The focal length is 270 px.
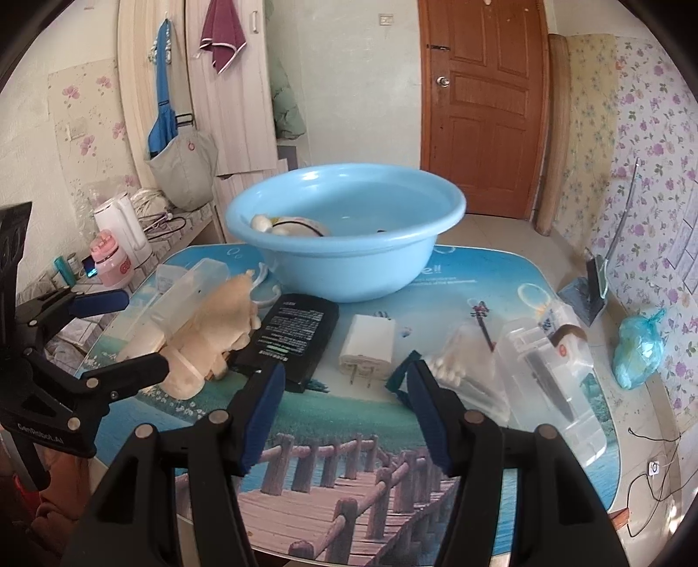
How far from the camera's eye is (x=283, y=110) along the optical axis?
1.010 meters

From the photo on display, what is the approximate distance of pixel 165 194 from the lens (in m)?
0.810

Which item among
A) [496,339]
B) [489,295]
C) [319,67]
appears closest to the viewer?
[496,339]

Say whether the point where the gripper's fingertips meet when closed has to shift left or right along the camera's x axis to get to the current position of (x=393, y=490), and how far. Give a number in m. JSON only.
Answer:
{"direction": "right", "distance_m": 0.028}

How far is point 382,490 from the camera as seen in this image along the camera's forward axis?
131 millimetres

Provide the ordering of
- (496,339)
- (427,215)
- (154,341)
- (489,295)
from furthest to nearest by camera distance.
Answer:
(427,215) → (489,295) → (496,339) → (154,341)

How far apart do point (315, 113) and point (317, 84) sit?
0.187 metres

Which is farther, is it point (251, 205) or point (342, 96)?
point (342, 96)

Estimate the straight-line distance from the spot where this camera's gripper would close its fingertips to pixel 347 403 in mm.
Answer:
68

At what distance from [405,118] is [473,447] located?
165.8 cm

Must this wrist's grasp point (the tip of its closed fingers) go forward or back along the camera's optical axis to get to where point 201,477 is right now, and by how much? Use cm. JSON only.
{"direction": "back", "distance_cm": 8.1}

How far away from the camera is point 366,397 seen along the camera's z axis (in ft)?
0.609

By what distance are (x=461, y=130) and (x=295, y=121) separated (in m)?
0.972

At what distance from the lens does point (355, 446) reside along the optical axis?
15.7cm

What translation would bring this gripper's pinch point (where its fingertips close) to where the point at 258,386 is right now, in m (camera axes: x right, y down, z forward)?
(-0.033, -0.002, -0.038)

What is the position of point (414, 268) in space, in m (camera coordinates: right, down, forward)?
(0.065, -0.024, 0.248)

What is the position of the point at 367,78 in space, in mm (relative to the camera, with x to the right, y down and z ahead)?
(125, -1212, 1141)

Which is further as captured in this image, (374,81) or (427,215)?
(374,81)

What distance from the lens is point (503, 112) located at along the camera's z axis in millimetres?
1142

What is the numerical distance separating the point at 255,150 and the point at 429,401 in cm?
99.2

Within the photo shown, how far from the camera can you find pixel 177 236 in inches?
29.80

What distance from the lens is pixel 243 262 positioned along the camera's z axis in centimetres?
34.3

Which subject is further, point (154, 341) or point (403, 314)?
point (403, 314)

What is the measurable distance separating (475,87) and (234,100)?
4.322ft

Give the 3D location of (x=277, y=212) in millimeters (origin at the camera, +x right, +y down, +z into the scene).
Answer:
(-88, -106, 326)

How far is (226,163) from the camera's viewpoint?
34.32 inches

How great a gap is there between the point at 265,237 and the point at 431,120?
1.565 metres
